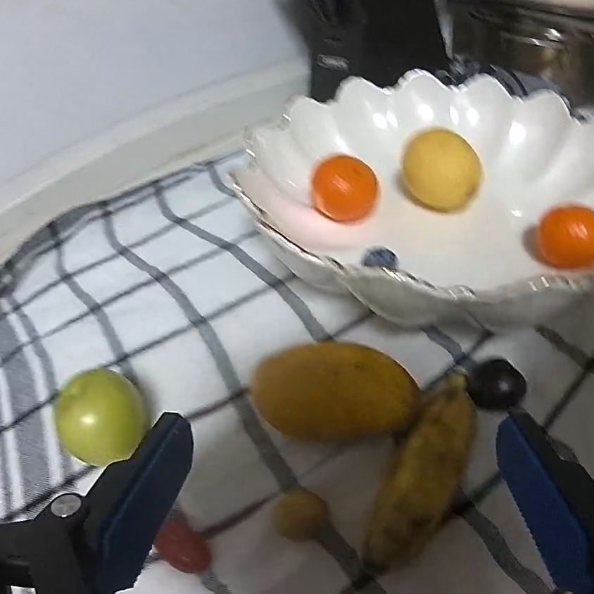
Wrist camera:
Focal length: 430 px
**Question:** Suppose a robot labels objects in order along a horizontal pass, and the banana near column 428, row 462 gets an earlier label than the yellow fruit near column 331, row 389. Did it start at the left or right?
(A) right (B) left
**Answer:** (A)

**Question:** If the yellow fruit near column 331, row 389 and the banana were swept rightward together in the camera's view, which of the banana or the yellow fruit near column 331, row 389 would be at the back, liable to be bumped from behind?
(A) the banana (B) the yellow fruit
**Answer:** (B)

